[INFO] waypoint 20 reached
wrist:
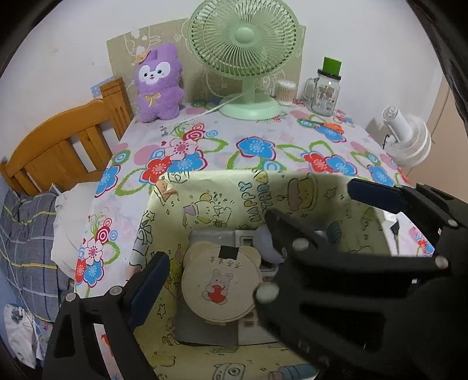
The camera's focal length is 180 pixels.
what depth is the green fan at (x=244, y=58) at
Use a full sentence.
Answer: Looking through the camera, the green fan at (x=244, y=58) is about 260 mm away.
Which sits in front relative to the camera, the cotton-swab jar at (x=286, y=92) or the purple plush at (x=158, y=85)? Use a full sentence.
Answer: When the cotton-swab jar at (x=286, y=92) and the purple plush at (x=158, y=85) are compared by distance to the camera, the closer is the purple plush.
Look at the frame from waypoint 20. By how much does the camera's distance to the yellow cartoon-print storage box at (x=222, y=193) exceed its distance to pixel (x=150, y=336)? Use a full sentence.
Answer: Compared with pixel (x=150, y=336), the yellow cartoon-print storage box at (x=222, y=193) is farther from the lens by 72 mm.
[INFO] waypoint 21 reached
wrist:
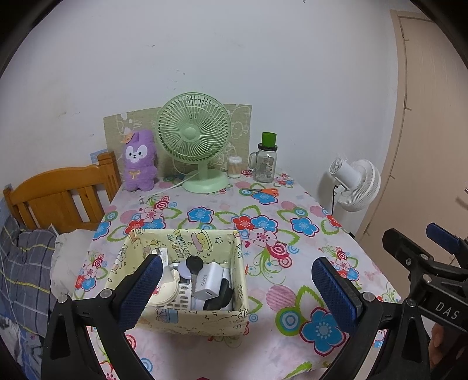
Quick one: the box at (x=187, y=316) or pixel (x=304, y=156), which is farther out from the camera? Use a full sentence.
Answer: Of pixel (x=304, y=156) and the box at (x=187, y=316), the one with the larger depth is pixel (x=304, y=156).
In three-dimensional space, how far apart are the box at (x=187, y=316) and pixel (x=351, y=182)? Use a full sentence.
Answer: distance from the box at (x=187, y=316) to pixel (x=351, y=182) is roughly 878 mm
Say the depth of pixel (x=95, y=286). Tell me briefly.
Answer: The z-distance from the camera to pixel (x=95, y=286) is 263 mm.
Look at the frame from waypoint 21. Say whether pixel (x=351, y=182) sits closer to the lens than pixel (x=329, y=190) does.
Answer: Yep.
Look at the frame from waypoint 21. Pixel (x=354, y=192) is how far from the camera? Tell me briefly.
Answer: The z-distance from the camera to pixel (x=354, y=192) is 744 mm.
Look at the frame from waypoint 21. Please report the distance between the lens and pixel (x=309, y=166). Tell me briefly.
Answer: From the lens, pixel (x=309, y=166) is about 867 mm away.
